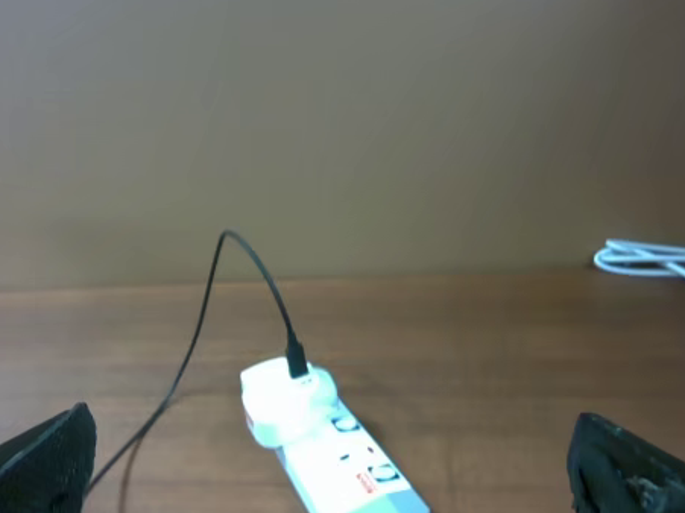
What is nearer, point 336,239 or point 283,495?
point 283,495

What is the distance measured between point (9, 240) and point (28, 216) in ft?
0.163

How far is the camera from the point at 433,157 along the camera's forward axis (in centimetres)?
59.2

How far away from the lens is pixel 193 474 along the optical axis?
1.213 feet

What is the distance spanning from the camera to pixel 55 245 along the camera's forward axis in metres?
0.649

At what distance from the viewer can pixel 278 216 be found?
2.063 ft

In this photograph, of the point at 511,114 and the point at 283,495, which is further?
the point at 511,114

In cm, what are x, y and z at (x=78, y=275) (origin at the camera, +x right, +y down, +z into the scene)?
(-36.4, 2.6, 66.9)

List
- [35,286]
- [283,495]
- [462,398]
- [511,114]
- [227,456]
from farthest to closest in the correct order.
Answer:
[35,286] → [511,114] → [462,398] → [227,456] → [283,495]

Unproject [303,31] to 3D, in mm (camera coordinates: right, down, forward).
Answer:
(-43, -245, 533)

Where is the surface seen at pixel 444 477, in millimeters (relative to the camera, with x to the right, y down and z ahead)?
(74, 160, 357)

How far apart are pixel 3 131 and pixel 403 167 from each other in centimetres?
48.6

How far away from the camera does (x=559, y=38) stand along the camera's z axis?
533mm

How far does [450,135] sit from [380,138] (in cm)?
8.2

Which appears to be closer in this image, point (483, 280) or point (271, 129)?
point (271, 129)

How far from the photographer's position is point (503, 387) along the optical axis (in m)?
0.441

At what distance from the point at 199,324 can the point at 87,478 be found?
0.482 metres

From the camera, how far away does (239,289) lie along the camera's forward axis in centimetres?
64.2

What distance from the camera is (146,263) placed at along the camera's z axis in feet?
2.164

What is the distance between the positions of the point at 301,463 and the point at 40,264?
20.36 inches

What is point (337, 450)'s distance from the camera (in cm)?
35.4

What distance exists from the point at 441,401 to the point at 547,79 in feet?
1.228

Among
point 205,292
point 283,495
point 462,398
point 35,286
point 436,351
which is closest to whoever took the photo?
point 283,495
